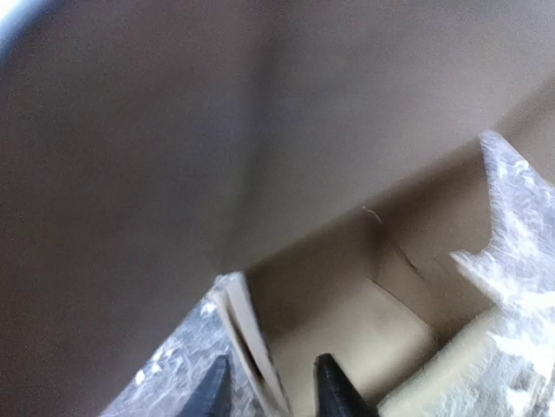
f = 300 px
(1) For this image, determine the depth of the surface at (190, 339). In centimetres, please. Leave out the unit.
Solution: 19
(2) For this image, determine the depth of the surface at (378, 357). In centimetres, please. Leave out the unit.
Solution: 16
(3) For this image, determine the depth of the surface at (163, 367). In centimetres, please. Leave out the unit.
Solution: 18
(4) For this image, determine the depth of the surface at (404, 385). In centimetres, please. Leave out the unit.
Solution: 14
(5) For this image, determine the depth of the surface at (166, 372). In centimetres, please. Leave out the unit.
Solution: 17
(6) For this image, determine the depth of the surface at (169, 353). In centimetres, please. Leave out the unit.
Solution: 18
